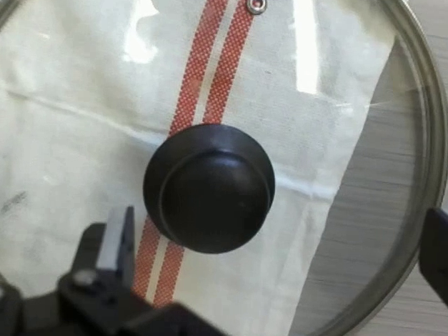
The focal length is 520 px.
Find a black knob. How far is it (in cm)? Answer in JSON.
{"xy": [208, 176], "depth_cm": 22.8}
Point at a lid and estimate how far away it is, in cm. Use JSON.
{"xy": [202, 17], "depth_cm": 25.6}
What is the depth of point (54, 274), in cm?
28.9
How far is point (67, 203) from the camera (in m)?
0.278
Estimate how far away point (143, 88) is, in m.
0.264
